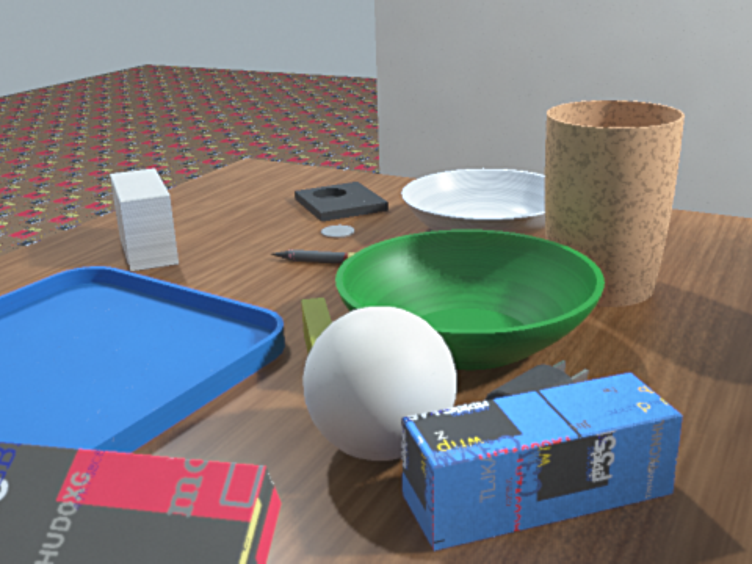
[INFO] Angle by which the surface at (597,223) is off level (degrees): 87°
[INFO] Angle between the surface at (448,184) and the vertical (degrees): 33°
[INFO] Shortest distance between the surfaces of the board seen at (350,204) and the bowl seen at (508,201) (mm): 38 millimetres
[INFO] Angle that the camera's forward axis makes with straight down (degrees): 67°
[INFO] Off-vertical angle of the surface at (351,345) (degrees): 54°
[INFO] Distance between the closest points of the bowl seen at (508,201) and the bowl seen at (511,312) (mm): 46 millimetres
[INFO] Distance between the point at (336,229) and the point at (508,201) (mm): 139 millimetres
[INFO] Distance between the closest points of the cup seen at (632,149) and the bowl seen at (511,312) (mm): 7 millimetres
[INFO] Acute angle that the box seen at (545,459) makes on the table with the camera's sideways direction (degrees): 17°
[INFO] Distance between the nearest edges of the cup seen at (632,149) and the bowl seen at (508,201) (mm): 25 millimetres
